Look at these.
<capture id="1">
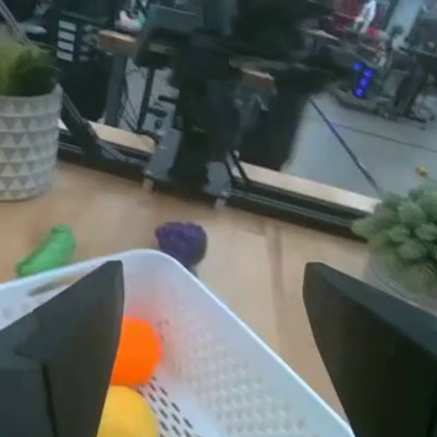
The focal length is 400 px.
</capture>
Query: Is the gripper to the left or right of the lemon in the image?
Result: right
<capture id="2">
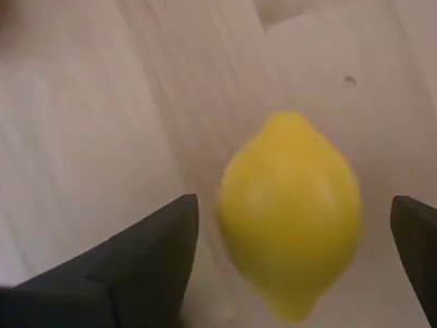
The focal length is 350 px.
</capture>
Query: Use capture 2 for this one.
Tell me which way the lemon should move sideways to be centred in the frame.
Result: left
